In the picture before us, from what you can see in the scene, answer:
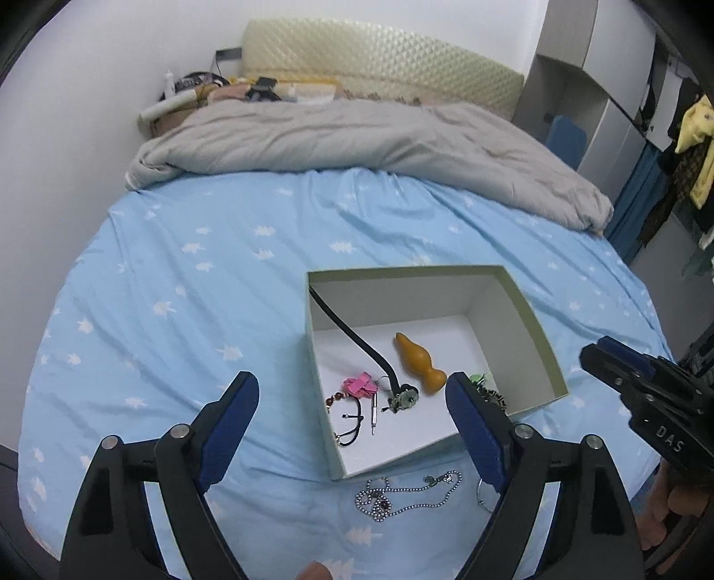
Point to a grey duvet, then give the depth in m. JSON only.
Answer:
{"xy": [357, 138], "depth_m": 0.573}

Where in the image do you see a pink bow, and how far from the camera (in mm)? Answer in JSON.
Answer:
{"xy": [358, 386], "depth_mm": 289}

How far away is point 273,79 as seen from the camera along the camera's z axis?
901mm

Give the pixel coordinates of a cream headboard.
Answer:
[379,58]

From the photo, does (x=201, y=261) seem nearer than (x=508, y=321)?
No

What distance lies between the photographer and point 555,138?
1062mm

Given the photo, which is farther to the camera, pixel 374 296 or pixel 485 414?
pixel 374 296

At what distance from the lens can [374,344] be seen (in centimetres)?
33.5

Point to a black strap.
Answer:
(357, 337)

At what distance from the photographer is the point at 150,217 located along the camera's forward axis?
1.378 feet

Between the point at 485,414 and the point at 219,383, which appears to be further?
the point at 219,383

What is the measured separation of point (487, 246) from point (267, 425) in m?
0.507

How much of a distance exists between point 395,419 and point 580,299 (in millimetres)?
535

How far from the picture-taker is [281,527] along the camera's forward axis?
0.189 meters

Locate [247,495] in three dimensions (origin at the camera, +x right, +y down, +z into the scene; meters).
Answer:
(-0.100, 0.188, 0.202)

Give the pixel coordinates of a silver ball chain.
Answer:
(401,493)

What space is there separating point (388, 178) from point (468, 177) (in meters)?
0.211

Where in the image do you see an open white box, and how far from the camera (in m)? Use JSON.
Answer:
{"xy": [531, 330], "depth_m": 0.267}

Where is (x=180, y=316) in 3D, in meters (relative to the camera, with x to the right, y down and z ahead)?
(-0.225, 0.023, 0.312)

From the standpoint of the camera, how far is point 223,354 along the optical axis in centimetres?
29.4

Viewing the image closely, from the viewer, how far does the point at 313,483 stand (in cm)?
22.4

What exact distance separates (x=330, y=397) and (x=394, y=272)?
5.86 inches

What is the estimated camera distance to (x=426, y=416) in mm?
288
